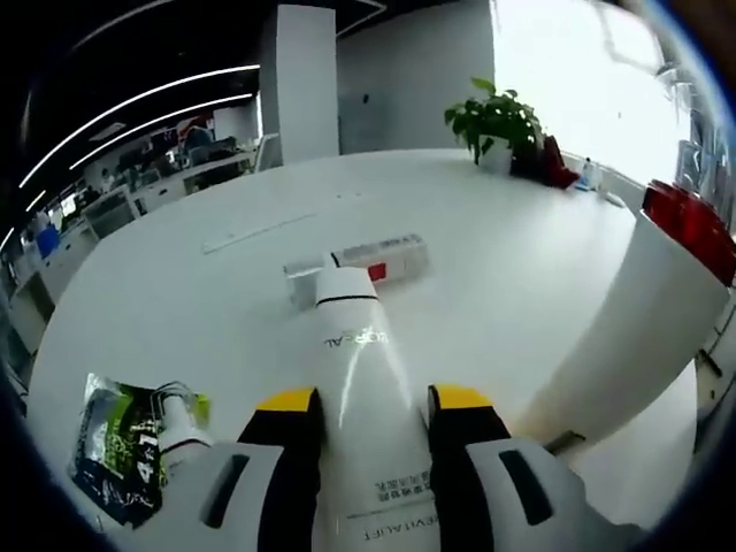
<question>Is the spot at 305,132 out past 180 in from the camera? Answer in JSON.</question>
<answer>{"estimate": false}</answer>
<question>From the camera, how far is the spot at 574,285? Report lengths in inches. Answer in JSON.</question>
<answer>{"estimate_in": 7.7}</answer>
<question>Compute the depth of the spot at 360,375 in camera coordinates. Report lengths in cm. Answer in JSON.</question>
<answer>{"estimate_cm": 10.6}</answer>
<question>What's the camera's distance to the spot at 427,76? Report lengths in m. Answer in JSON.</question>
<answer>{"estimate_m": 1.951}</answer>
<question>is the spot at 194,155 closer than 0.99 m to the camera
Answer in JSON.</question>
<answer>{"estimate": false}</answer>
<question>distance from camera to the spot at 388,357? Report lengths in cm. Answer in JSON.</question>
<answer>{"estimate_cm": 11.6}</answer>
